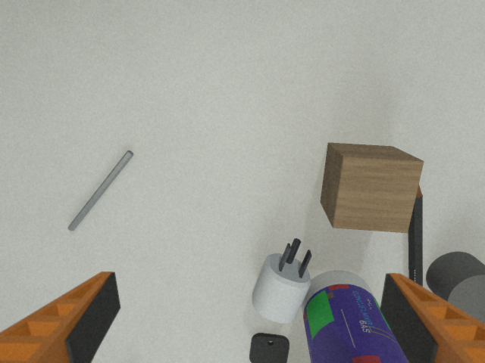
Query: What planar nudge makes the fingers point straight at the block, in mm? Answer in a sentence.
Result: To aim the arm at the block, jog it 59 mm right and 21 mm up.
Query: Looking down from my wrist, is the cylinder off to my left? (Y/N)
Result: N
Query: Would the hand remain short of the pencil following a 32 mm forward move along its axis? (Y/N)
Result: Y
Query: The charger, left of the hand or right of it? Answer in a sentence.
Result: In this image, the charger sits on the gripper's right.
